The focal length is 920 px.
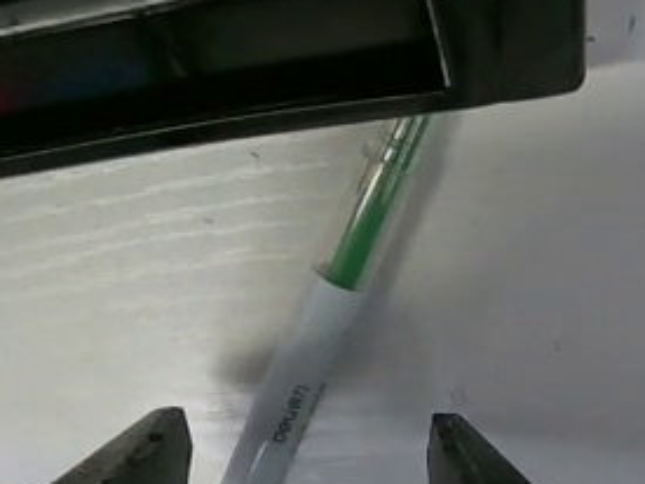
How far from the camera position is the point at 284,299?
0.152 meters

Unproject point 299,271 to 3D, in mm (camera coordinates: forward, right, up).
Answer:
(150, -4, -5)

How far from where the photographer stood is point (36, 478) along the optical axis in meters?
0.174

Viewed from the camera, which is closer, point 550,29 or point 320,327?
point 550,29

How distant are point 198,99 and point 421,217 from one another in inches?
1.78

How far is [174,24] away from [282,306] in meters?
0.063

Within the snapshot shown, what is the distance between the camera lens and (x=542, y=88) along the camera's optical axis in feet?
0.338

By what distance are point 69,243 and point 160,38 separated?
0.065m

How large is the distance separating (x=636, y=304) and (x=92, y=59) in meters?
0.087

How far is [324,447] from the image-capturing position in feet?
0.521

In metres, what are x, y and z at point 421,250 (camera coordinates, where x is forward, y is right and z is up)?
(0.145, 0.015, -0.001)

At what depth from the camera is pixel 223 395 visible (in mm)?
160

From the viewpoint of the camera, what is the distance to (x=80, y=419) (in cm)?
16.8

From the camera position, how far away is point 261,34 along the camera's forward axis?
10.1cm

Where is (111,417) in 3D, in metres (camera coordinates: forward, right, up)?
(0.166, -0.038, -0.032)

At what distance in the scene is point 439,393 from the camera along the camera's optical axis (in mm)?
151

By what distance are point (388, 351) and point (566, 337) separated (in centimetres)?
2.9

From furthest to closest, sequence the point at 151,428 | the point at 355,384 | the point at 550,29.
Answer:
the point at 355,384 → the point at 151,428 → the point at 550,29

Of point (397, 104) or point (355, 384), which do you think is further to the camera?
point (355, 384)

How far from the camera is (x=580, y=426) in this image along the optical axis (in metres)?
0.148

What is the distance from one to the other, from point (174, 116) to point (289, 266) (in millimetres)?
43

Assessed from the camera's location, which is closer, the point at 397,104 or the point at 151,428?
the point at 397,104

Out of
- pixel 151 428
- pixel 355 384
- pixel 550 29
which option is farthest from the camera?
pixel 355 384
